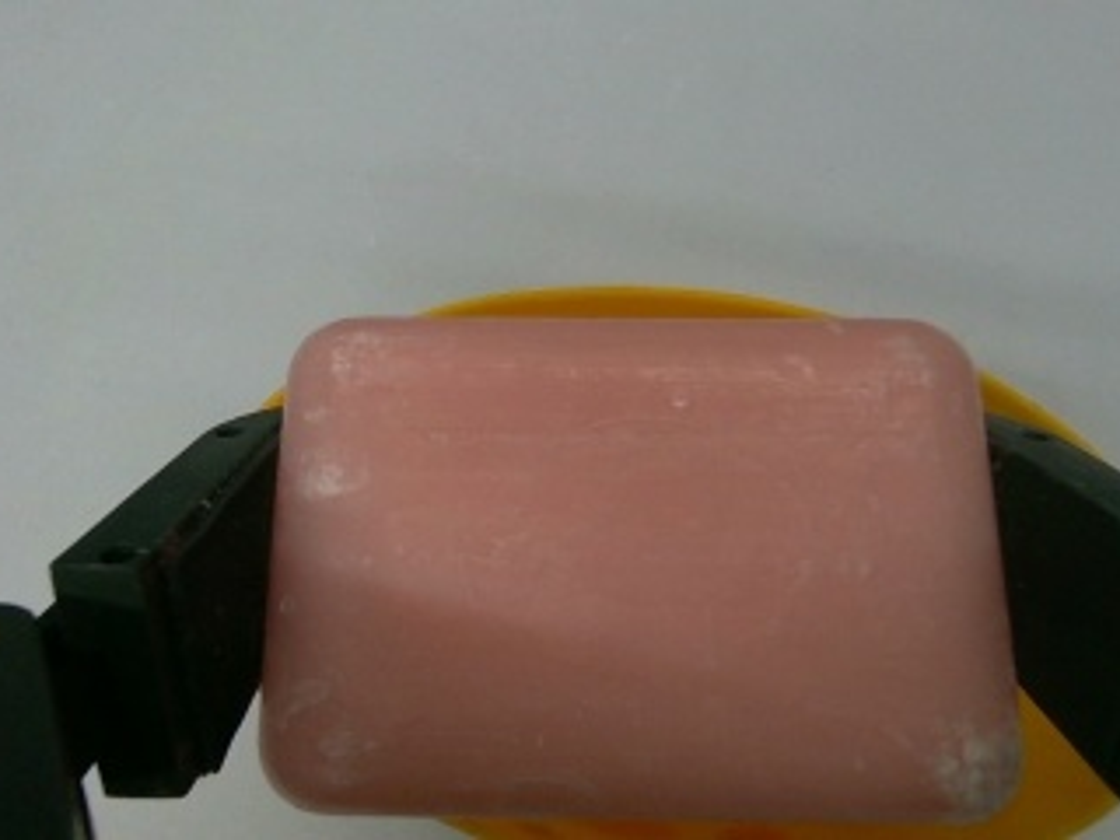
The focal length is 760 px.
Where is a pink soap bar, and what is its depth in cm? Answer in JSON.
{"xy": [635, 607], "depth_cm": 7.3}
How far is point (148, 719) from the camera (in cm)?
6.5
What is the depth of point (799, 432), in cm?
7.7
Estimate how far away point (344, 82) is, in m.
0.207
